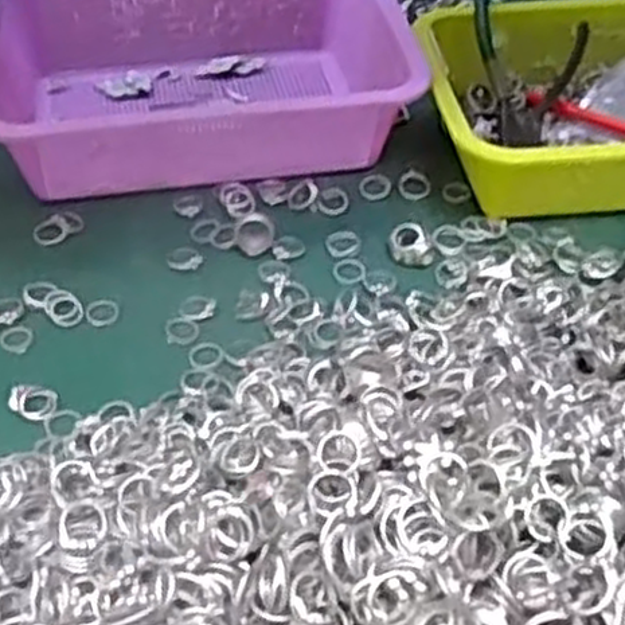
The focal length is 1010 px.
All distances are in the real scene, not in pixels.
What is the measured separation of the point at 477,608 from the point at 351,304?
23.4 cm

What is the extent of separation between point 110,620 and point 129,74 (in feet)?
1.616

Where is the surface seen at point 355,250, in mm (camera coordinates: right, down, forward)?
(27, -40, 647)

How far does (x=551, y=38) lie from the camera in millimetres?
820

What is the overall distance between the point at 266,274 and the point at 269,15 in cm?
30.5

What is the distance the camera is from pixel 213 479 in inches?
17.87

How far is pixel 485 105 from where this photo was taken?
2.410 feet

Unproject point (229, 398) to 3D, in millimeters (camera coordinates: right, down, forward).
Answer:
(-45, 46, 541)

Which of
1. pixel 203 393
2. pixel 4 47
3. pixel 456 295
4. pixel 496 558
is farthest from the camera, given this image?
pixel 4 47

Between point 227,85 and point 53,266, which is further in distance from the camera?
point 227,85

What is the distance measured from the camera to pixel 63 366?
571 millimetres

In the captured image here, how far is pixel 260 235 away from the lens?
636mm

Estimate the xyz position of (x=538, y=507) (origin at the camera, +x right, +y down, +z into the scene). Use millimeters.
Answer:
(92, 80, 426)

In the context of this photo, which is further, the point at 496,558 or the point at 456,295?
the point at 456,295

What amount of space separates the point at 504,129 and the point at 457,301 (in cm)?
16.2

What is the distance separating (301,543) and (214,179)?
1.151 ft

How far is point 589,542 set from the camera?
0.431 meters

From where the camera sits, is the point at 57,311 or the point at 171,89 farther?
the point at 171,89

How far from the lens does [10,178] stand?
0.658 meters

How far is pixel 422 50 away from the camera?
68.3 cm

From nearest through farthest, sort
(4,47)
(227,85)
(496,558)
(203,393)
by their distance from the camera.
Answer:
(496,558)
(203,393)
(4,47)
(227,85)

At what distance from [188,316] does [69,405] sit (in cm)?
9.2

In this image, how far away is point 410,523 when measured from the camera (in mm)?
415
